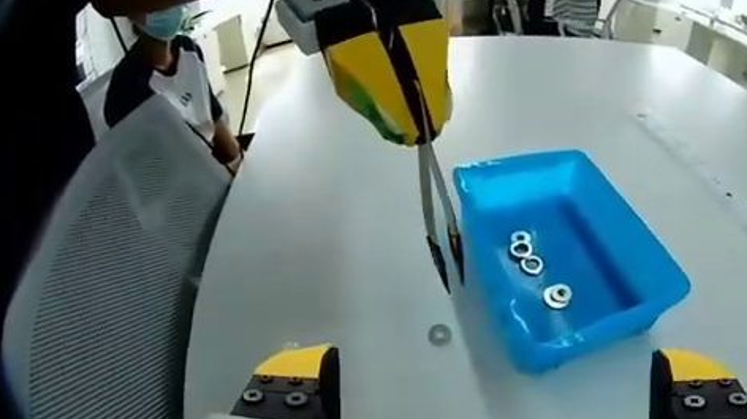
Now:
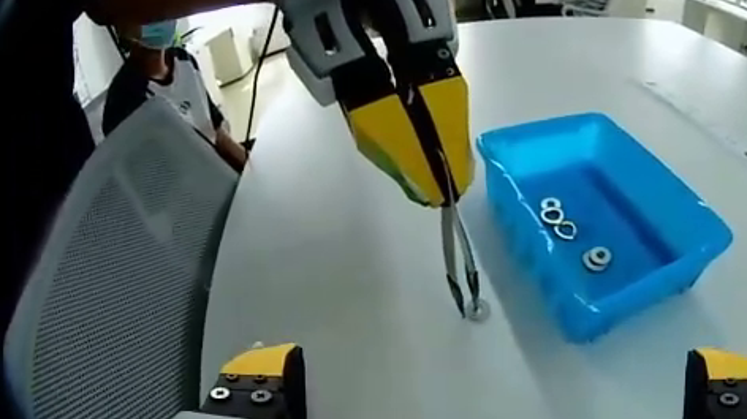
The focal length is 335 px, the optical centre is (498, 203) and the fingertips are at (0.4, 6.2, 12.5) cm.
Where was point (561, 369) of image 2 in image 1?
[512, 398]
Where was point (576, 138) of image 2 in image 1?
[554, 173]
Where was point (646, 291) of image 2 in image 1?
[600, 335]
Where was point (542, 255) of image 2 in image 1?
[504, 288]
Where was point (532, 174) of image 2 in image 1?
[506, 207]
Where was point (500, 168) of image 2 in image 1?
[475, 199]
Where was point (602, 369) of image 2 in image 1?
[551, 402]
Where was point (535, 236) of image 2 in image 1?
[500, 268]
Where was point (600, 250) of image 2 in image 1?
[562, 288]
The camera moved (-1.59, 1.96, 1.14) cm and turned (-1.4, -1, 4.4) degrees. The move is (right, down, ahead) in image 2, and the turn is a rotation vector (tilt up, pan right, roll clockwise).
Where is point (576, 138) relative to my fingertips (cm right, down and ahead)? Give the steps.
Match in image 1: (554, 173)
Lens distortion: too large to triangulate
Depth by eye ≈ 28.9 cm
Right of the camera ≈ 6.9 cm
Down from the camera ≈ -5.8 cm
From the fingertips = (right, down, depth) − fingertips = (6.9, -5.8, 28.9) − (0.4, 6.2, 12.5) = (6.5, -12.0, 16.4) cm
Between the fingers? no
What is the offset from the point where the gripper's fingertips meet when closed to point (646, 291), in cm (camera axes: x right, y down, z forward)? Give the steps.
Match in image 1: (600, 335)
Lens distortion: too large to triangulate
Depth by eye ≈ 15.4 cm
Right of the camera ≈ 7.5 cm
Down from the camera ≈ 4.5 cm
From the fingertips = (right, down, depth) − fingertips = (7.5, 4.5, 15.4) − (0.4, 6.2, 12.5) = (7.1, -1.7, 2.9) cm
Between the fingers? no
